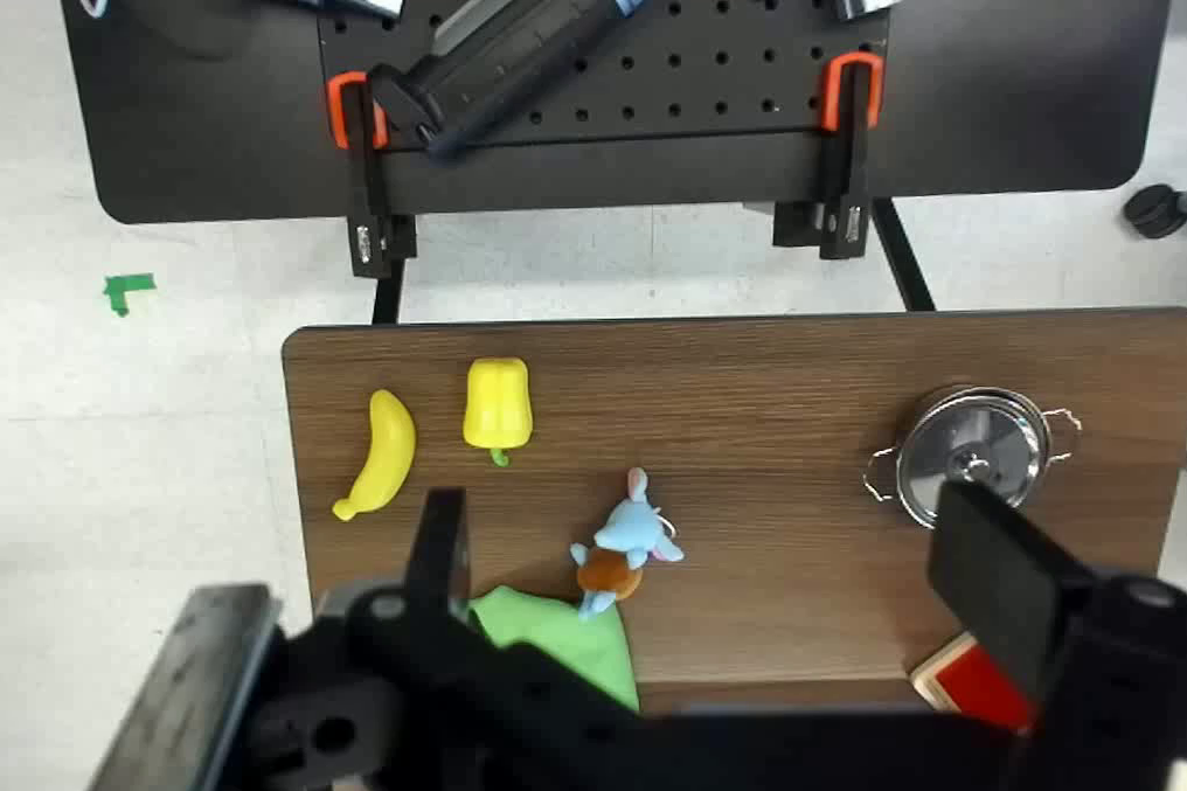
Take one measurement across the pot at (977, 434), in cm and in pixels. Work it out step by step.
Physical size ≈ 10.6 cm
Edges: (909, 515), (1026, 397)
Size in pixels = √((1026 − 909)² + (515 − 397)²) = 166 px
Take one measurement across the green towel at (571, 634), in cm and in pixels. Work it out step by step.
Physical size ≈ 12.0 cm
Edges: (487, 594), (629, 662)
Size in pixels = √((629 − 487)² + (662 − 594)²) = 157 px
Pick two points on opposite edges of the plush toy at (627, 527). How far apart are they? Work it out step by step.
Physical size ≈ 4.6 cm
Edges: (596, 542), (657, 514)
Size in pixels = √((657 − 596)² + (542 − 514)²) = 67 px
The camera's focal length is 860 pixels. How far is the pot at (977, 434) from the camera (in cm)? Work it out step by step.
Distance = focal length × physical size / size in pixels = 860 × 10.6 / 166 = 54.9 cm
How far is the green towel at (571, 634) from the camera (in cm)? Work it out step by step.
Distance = focal length × physical size / size in pixels = 860 × 12.0 / 157 = 65.7 cm
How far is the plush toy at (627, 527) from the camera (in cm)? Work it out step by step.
Distance = focal length × physical size / size in pixels = 860 × 4.6 / 67 = 59.0 cm
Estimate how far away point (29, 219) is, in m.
1.225
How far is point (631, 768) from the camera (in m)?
0.082
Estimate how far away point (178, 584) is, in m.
1.437
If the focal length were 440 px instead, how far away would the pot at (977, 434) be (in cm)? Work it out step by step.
Distance = focal length × physical size / size in pixels = 440 × 10.6 / 166 = 28.1 cm
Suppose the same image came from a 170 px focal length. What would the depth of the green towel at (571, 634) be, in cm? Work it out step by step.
Distance = focal length × physical size / size in pixels = 170 × 12.0 / 157 = 13.0 cm
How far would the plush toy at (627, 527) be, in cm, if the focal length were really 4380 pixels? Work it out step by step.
Distance = focal length × physical size / size in pixels = 4380 × 4.6 / 67 = 300.7 cm
